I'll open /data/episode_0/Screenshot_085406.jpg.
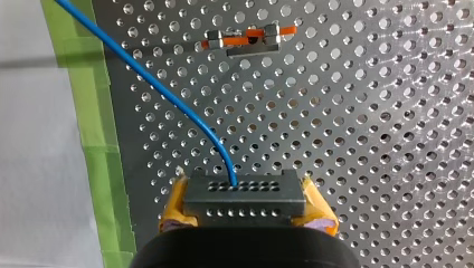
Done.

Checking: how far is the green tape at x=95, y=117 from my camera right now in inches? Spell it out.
thirteen inches
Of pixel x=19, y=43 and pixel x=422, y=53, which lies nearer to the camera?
pixel x=422, y=53
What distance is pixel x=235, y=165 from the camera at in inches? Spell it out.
thirteen inches
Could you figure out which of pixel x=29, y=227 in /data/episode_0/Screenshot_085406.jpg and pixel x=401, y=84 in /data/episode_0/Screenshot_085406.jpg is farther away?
pixel x=29, y=227 in /data/episode_0/Screenshot_085406.jpg
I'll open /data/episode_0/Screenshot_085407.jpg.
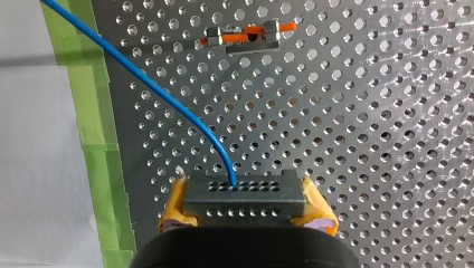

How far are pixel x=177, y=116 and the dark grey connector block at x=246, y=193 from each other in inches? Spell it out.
nine inches
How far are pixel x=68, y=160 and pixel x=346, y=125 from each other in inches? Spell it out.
eleven inches
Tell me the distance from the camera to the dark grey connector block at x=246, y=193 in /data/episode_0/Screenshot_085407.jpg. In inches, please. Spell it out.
five inches
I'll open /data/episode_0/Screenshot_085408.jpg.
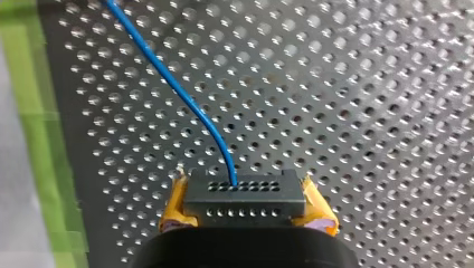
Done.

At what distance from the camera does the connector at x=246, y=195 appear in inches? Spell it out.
five inches
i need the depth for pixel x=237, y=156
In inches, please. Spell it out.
twelve inches
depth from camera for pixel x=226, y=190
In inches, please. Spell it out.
five inches
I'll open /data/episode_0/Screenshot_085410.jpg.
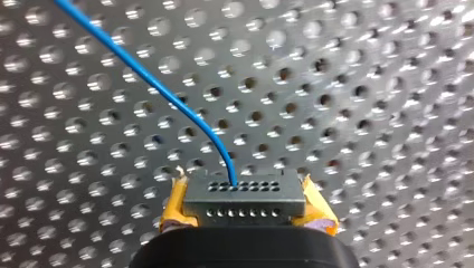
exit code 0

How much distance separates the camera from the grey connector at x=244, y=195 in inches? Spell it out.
five inches
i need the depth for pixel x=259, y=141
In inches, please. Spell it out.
eight inches
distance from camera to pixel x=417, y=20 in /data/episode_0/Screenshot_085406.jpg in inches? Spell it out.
eleven inches
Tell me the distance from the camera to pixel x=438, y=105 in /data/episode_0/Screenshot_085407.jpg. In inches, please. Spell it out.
twelve inches
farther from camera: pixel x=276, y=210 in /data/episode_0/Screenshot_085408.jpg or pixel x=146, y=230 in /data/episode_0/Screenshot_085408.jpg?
pixel x=146, y=230 in /data/episode_0/Screenshot_085408.jpg
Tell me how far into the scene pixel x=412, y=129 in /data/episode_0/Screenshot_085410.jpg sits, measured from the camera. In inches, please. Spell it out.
eight inches
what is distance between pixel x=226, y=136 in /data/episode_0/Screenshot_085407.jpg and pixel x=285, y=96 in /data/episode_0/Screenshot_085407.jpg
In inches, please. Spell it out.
three inches
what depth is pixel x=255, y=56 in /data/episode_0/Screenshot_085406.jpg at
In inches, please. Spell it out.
twelve inches
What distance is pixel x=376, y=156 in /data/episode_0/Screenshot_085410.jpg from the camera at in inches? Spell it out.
eight inches
